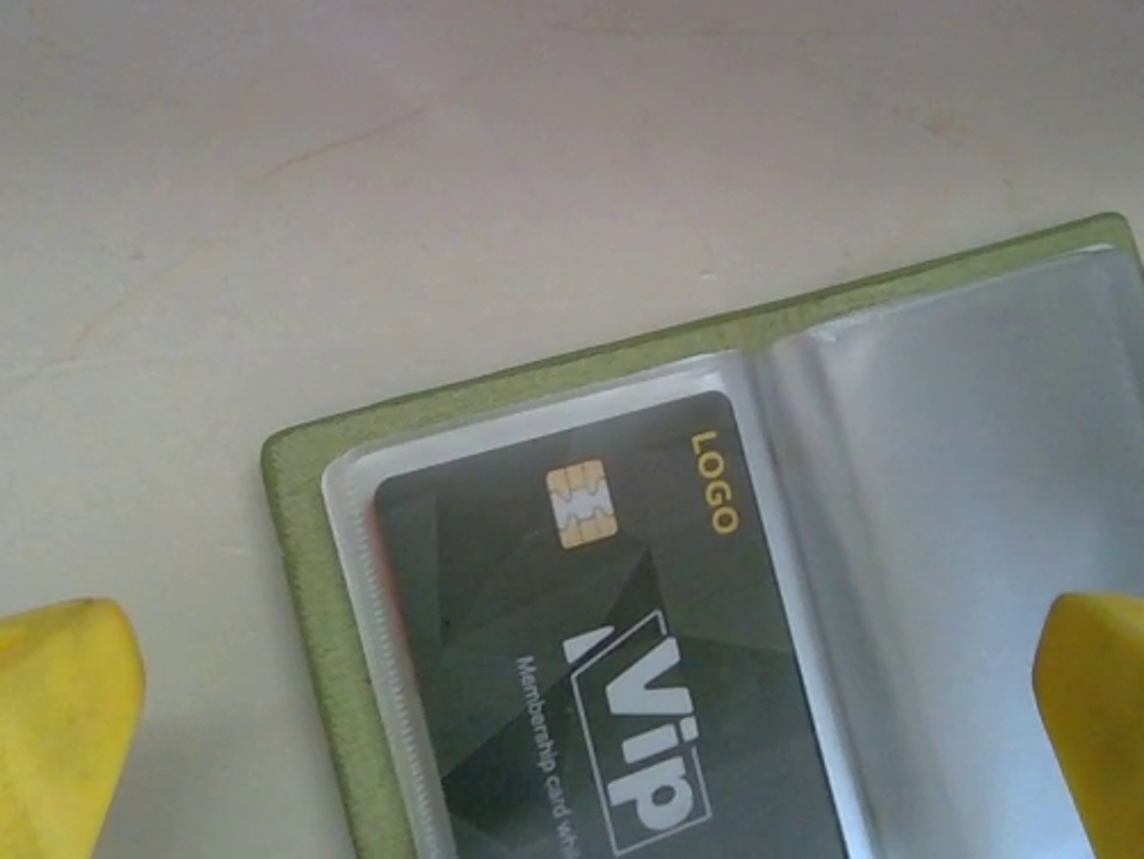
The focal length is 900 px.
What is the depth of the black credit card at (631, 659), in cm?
12.9
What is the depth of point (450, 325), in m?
0.140
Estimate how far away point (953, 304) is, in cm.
15.7
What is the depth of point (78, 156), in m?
0.131
